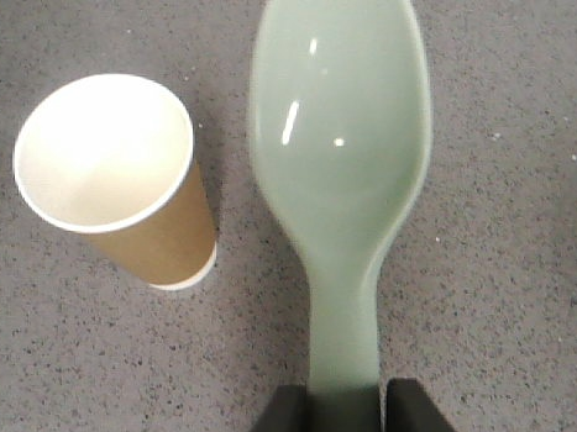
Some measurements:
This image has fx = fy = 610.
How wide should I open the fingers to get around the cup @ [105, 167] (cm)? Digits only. 11.0
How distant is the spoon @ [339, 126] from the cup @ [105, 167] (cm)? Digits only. 25.5
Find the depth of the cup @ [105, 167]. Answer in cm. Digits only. 36.8
